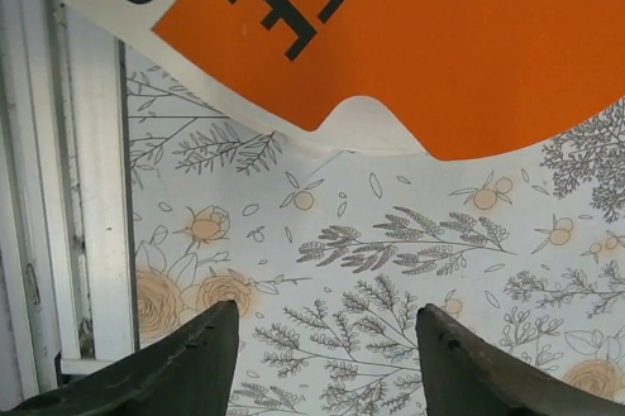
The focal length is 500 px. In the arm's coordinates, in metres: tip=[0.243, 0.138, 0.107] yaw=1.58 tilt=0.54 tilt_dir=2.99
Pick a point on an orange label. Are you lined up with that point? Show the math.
Orange label: pixel (491, 48)
Where the gripper would land: (309, 226)
Gap right in the picture ≈ 0.056 m
Gap up in the picture ≈ 0.077 m
Picture right, in the arm's axes = (cos(yaw), sin(yaw)) = (cos(1.58), sin(1.58)) = (-0.009, 1.000)
Picture up, in the arm's axes = (-sin(yaw), cos(yaw)) = (-1.000, -0.009)
Move = gap right · picture right + gap up · picture up = 0.056 · (-0.009, 1.000) + 0.077 · (-1.000, -0.009) = (-0.078, 0.055) m
Target = tip + move = (0.243, 0.138) + (-0.078, 0.055) = (0.165, 0.193) m
Length of the move = √((-0.078)² + 0.055²) = 0.095 m
Lined up (within 0.02 m)? 0.095 ≥ 0.02, so no
